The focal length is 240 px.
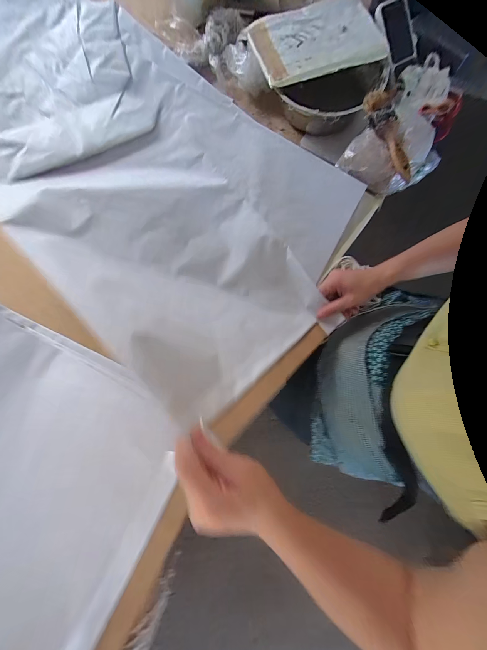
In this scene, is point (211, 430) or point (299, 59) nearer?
point (211, 430)

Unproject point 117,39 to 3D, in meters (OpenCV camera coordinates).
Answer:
(-0.242, -0.548, 0.456)

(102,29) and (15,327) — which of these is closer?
(15,327)

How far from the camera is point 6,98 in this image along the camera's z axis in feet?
1.51

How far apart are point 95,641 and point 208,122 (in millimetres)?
806

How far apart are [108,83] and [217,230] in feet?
1.19

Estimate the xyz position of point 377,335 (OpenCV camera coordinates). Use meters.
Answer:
(0.216, 0.018, 0.385)

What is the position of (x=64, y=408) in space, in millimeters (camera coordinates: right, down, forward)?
(-276, 129, 366)

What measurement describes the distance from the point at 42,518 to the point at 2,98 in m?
0.74

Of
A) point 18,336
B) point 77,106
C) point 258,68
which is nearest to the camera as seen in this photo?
point 18,336

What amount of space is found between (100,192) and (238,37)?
0.51 m

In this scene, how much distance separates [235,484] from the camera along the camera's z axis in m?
0.21

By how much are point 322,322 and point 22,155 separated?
571 mm

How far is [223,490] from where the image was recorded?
0.659ft

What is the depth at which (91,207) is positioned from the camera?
0.35m

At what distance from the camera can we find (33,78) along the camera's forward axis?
18.04 inches

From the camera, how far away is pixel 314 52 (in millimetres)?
488

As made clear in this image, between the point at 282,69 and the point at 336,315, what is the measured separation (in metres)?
0.50

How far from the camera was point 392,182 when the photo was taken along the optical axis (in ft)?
1.57

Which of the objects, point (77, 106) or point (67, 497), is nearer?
point (67, 497)

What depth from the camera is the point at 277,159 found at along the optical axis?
1.570 ft

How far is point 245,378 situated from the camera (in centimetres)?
30.5

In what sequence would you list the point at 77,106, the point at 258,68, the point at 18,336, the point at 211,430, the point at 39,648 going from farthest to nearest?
1. the point at 258,68
2. the point at 77,106
3. the point at 18,336
4. the point at 39,648
5. the point at 211,430
